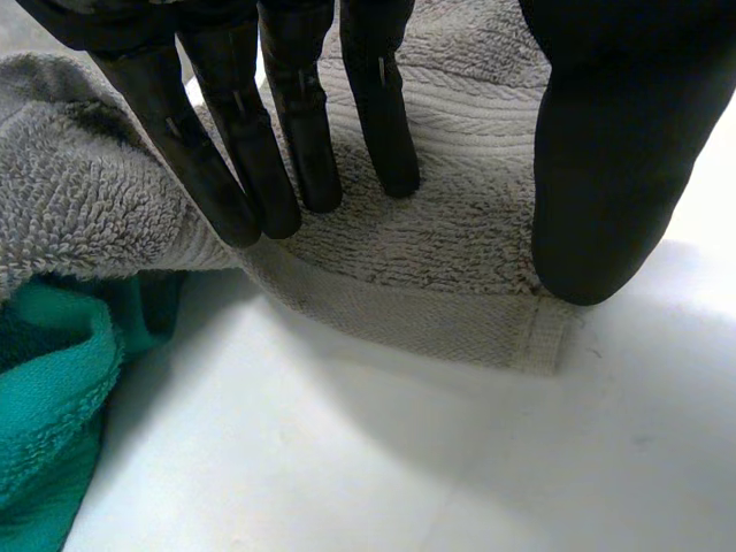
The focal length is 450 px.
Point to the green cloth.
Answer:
(46, 391)

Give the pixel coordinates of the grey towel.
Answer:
(449, 242)

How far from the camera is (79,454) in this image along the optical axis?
0.141 meters
